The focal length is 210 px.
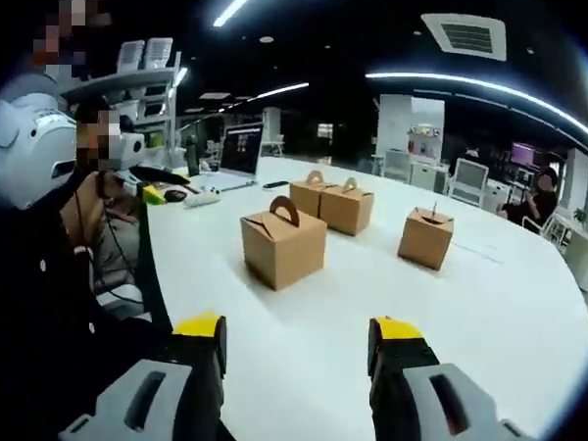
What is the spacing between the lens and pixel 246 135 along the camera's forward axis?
0.877 metres

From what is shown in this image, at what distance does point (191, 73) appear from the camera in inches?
130.48

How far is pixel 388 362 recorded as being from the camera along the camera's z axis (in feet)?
0.207

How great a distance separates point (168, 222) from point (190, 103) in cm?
622.8

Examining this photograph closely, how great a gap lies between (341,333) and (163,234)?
43.5 cm

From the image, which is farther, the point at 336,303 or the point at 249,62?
the point at 249,62

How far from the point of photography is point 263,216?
317 mm

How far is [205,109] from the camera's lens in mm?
5105

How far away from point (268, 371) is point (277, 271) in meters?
0.134

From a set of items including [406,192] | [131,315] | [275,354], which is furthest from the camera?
[406,192]

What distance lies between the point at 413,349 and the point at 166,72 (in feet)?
8.426

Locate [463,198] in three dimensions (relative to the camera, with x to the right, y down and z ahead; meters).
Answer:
(2.071, -0.278, 1.911)

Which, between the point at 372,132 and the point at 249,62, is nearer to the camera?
the point at 249,62

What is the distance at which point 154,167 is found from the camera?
36.0 centimetres

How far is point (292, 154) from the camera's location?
18.527ft

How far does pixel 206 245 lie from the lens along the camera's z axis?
1.292 ft

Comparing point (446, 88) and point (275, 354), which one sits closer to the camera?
point (275, 354)

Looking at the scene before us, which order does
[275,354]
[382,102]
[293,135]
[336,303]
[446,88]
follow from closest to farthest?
1. [275,354]
2. [336,303]
3. [446,88]
4. [382,102]
5. [293,135]

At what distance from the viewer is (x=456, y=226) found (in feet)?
1.661

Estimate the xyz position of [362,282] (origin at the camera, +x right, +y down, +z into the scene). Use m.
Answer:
(0.106, 0.097, 0.302)

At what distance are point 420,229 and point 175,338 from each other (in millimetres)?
382

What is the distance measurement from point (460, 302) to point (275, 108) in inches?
240.35

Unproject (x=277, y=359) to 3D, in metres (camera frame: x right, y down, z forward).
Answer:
(-0.018, 0.147, 0.184)
